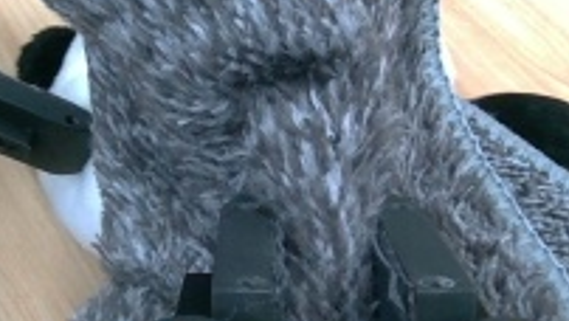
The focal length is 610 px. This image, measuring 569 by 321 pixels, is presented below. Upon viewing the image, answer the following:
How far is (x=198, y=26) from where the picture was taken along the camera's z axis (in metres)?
0.091

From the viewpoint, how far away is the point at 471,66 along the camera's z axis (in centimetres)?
29.5

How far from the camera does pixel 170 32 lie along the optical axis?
93mm

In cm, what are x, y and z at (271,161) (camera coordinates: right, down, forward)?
(-0.2, 0.0, 9.2)

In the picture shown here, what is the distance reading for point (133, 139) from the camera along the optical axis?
102 millimetres

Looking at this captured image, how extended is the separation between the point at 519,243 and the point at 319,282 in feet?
0.127

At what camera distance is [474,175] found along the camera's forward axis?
0.108 m

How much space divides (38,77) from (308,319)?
0.170 m

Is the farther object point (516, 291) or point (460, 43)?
point (460, 43)

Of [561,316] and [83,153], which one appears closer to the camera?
[561,316]

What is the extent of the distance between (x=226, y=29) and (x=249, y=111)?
0.041ft

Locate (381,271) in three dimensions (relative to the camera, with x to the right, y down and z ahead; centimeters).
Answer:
(1.4, 1.6, 8.6)

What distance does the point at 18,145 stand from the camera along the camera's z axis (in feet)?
0.545

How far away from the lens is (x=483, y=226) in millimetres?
106

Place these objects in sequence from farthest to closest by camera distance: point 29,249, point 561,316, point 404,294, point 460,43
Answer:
point 460,43, point 29,249, point 561,316, point 404,294

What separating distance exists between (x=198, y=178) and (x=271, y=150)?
0.015 metres

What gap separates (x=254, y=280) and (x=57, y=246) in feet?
0.644

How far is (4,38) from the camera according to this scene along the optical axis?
0.989 ft

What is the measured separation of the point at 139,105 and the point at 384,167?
0.131ft

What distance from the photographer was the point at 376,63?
0.095 metres

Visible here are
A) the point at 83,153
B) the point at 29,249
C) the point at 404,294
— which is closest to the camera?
the point at 404,294

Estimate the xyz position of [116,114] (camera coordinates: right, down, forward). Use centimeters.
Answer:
(-2.8, -0.8, 10.1)

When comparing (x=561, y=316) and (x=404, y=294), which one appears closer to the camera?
(x=404, y=294)
